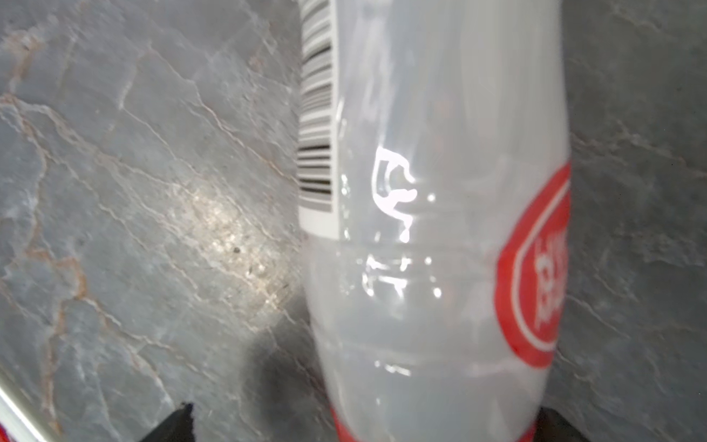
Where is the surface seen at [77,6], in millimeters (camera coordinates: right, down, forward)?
(-90, -66, 122)

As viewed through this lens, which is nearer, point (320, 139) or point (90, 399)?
point (320, 139)

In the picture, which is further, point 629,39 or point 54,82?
point 54,82

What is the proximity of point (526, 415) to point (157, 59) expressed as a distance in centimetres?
13.6

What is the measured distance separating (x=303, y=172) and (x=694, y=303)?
116 millimetres

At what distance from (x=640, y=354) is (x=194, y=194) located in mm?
143

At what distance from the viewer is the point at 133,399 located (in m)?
0.12

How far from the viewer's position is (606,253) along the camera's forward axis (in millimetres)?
104

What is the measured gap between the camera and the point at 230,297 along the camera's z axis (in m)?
0.12

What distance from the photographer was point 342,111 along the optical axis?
0.06 meters

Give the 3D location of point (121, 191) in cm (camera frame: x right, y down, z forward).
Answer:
(-7.6, -0.9, 12.2)

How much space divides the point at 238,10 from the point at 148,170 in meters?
0.06

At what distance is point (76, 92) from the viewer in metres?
0.12

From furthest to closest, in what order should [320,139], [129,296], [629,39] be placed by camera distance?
[129,296] → [629,39] → [320,139]

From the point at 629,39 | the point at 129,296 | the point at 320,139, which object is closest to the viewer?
the point at 320,139

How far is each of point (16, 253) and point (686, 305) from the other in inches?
8.41

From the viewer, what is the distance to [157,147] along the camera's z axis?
0.393 feet

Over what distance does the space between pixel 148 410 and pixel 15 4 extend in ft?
0.44

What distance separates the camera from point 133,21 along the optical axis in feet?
0.39

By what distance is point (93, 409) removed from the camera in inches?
5.00

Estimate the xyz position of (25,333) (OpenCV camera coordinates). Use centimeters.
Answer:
(-11.4, 3.7, 12.9)

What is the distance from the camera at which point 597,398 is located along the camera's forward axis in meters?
0.11

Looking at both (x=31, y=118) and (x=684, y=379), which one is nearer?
(x=684, y=379)
